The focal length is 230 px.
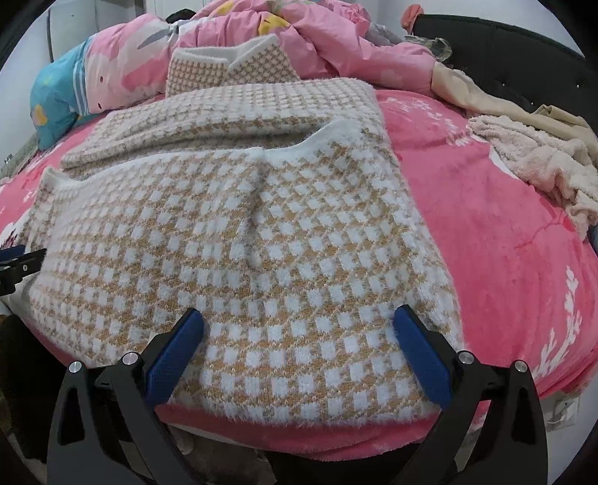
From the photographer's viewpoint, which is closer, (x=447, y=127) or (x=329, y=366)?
(x=329, y=366)

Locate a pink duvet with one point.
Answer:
(329, 39)

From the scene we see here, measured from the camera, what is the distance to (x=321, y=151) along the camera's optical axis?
0.15 meters

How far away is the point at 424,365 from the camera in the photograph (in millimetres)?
71

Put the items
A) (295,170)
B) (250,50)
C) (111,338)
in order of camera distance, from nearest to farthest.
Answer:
(111,338) → (295,170) → (250,50)

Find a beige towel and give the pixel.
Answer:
[543,163]

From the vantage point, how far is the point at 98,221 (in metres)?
0.11

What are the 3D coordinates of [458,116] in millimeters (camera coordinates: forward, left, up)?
(355, -342, 271)

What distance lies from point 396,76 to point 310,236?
48.6cm

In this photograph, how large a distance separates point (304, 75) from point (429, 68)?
0.30 m

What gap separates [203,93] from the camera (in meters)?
0.22

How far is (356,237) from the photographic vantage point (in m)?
0.12

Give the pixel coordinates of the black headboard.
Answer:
[506,54]

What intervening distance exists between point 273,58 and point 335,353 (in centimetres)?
37.0

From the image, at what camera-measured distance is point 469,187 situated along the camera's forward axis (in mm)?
180

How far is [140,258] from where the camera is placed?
0.338 feet

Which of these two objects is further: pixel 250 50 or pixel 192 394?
pixel 250 50

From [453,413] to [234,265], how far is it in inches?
4.36

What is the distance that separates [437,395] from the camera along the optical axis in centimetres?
5.8

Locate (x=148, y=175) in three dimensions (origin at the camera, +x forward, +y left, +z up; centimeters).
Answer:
(13.2, 10.4, 4.7)
